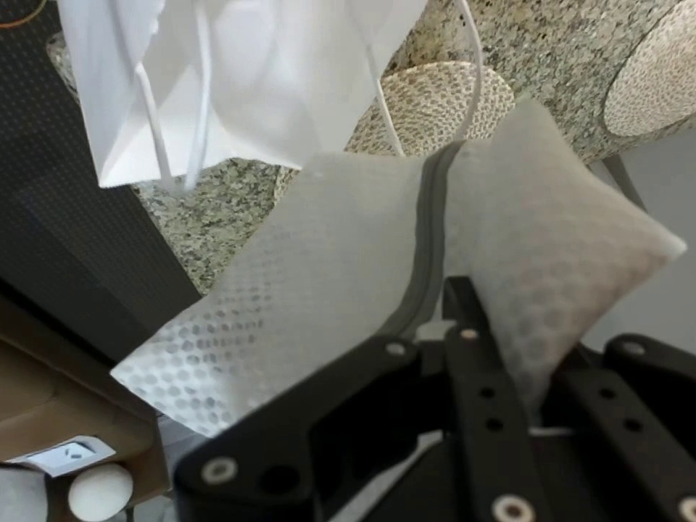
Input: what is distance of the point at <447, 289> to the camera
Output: 6.3 inches
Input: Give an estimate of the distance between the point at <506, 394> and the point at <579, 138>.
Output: 34.7 inches
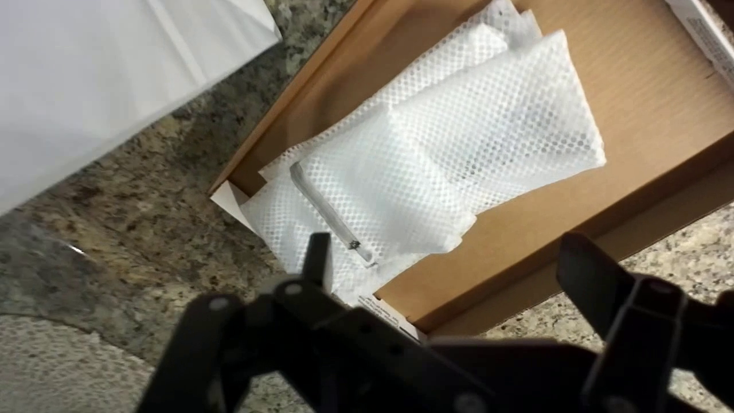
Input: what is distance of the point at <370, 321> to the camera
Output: 3.7 inches
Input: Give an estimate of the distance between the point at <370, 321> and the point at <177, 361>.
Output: 1.6 inches
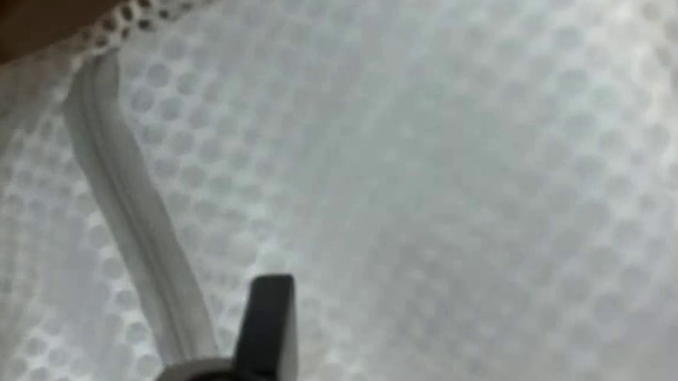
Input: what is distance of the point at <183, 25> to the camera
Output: 7.7 inches
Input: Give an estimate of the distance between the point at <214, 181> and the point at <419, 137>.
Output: 1.9 inches
